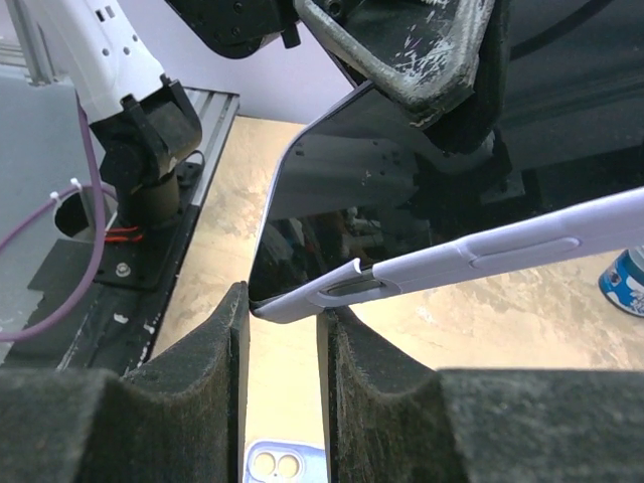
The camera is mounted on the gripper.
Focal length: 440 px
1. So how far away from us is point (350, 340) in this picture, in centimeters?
9.4 cm
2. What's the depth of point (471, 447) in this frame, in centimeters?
3.3 cm
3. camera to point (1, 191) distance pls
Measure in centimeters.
46.5 cm
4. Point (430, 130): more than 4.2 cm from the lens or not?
yes
